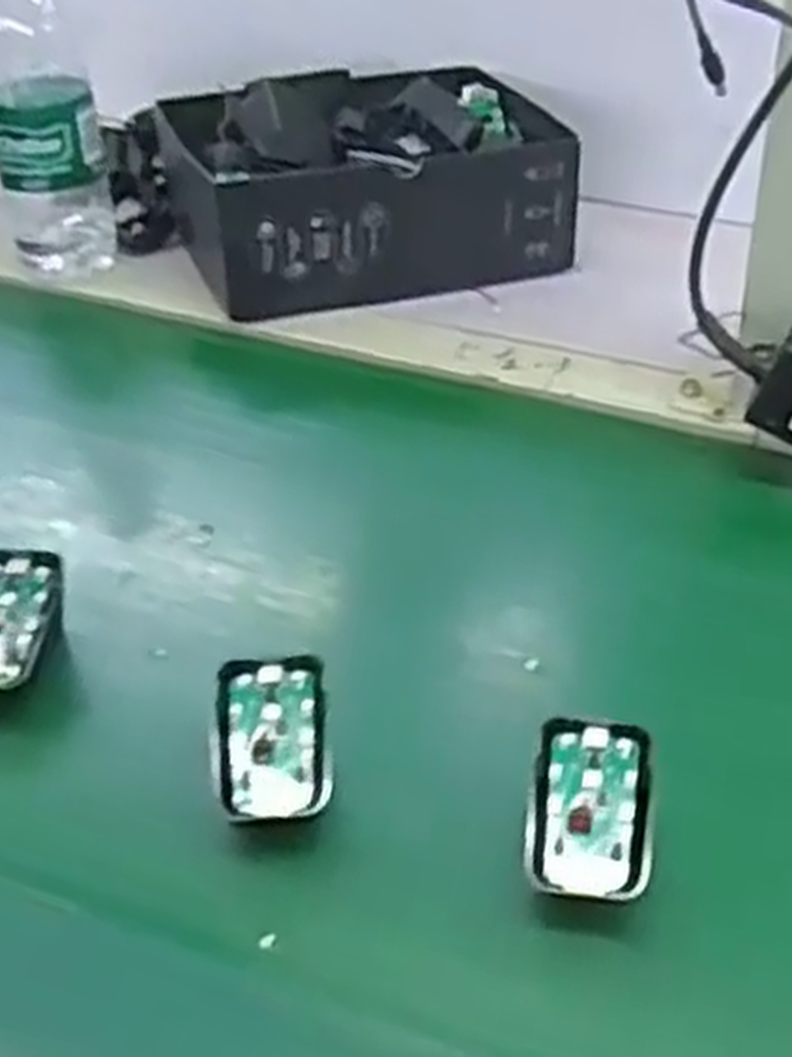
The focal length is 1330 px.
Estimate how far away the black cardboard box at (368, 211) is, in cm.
88.9
